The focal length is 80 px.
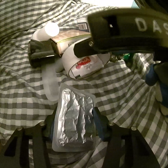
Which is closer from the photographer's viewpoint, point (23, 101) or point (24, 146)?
point (24, 146)

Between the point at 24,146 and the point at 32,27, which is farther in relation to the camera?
the point at 32,27

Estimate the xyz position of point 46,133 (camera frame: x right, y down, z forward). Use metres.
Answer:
(-0.037, 0.049, 0.060)

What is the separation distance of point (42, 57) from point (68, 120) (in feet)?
0.39

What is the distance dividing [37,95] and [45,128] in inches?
2.57

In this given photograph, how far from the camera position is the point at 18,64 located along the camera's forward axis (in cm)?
12.9

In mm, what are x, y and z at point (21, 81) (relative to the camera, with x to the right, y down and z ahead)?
(-116, -6, 114)

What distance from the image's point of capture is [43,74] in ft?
0.43

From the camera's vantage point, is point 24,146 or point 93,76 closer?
point 24,146

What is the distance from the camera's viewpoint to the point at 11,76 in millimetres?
113

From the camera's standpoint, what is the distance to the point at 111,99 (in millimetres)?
151

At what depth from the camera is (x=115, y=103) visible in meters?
0.15

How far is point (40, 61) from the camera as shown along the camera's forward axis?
132mm

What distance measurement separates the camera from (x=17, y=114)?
0.281 ft

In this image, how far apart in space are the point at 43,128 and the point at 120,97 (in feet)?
0.50

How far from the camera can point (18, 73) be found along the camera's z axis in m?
0.12

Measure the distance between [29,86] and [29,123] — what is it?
0.205ft
